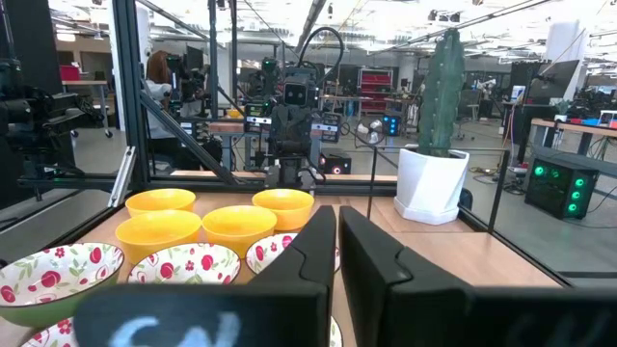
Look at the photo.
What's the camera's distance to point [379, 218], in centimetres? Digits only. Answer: 69.0
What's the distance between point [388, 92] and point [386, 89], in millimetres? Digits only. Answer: 48
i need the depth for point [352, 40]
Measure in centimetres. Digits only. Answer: 437.0
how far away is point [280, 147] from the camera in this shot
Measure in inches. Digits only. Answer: 29.2
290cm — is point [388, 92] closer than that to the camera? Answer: Nope.
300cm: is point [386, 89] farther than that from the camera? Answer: Yep.
